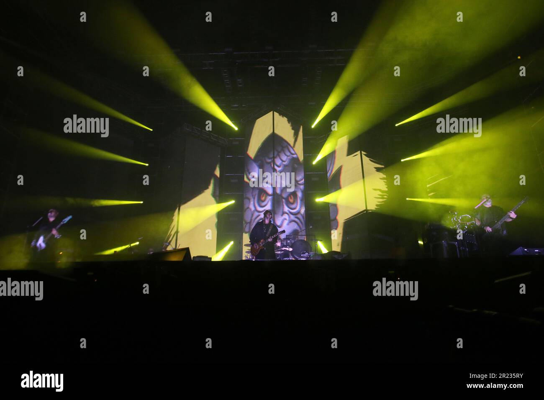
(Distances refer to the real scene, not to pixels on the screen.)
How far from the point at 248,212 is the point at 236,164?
183 centimetres

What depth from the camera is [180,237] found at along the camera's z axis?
9250 millimetres

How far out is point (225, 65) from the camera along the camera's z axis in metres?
8.79

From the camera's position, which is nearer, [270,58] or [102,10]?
[102,10]

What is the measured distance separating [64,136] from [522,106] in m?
11.9

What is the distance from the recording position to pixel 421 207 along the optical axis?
30.0 ft

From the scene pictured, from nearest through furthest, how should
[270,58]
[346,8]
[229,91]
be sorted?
[346,8] → [270,58] → [229,91]

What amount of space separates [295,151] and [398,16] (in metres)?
4.79

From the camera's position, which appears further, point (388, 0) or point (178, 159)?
point (178, 159)

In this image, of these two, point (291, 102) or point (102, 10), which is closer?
point (102, 10)

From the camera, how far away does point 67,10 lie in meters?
6.93

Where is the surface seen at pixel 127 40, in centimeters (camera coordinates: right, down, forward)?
(-390, -430, 786)

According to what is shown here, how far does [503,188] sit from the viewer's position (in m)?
7.54

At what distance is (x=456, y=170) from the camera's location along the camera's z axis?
8.70m

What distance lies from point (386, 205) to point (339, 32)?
5.16m

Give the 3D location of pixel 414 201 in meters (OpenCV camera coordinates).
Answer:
(4.49, 0.06, 9.23)

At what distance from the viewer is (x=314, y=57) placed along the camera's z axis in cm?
848

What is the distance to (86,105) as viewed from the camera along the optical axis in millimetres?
8648

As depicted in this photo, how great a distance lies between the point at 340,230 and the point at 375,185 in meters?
1.85

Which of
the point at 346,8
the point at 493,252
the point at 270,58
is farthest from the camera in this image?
the point at 270,58

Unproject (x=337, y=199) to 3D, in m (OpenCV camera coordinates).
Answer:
(2.20, -0.01, 9.80)
